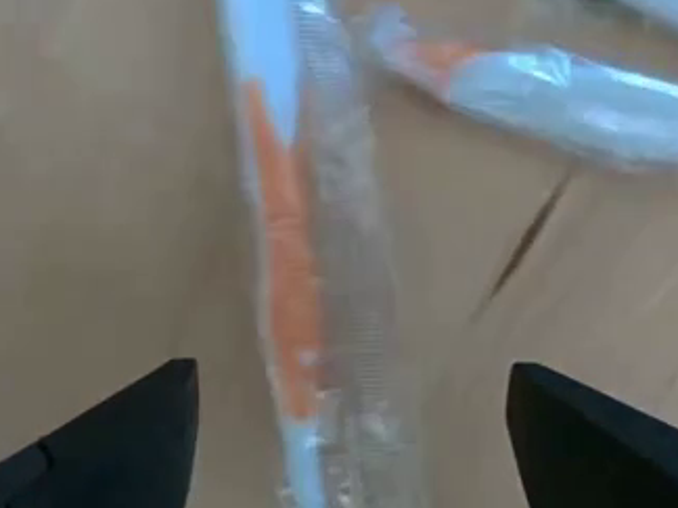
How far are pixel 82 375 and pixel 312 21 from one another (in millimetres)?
76

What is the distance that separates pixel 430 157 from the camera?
130 mm

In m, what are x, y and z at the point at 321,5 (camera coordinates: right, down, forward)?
(-0.003, -0.044, 0.121)

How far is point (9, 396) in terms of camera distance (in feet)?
0.386

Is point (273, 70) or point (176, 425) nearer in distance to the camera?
point (176, 425)

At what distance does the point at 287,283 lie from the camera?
0.125m

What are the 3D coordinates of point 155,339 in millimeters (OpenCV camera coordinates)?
(-34, 16, 122)

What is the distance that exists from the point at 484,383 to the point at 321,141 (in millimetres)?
57

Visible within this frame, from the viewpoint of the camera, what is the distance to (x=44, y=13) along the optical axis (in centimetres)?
11.5

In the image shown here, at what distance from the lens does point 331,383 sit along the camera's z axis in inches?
5.09

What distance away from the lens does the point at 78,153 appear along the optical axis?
0.386 ft

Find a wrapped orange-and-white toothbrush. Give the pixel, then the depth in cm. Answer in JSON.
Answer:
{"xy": [294, 247], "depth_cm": 12.5}

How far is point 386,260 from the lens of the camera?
13.0 centimetres

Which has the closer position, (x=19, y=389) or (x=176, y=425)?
(x=176, y=425)

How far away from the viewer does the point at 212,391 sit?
0.410 ft

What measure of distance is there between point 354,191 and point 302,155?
0.039ft

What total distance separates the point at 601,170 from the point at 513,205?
0.061ft
